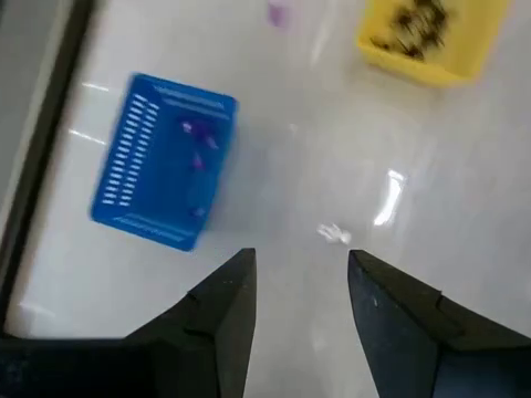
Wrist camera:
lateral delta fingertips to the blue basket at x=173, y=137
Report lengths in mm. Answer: It comes to 120 mm left.
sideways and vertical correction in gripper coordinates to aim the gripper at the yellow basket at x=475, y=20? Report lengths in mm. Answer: Move the gripper 193 mm right and 106 mm up.
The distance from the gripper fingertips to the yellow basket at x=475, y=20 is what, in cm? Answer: My estimate: 37.1 cm.
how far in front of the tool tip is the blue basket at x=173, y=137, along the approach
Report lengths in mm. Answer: Something like 303 mm.
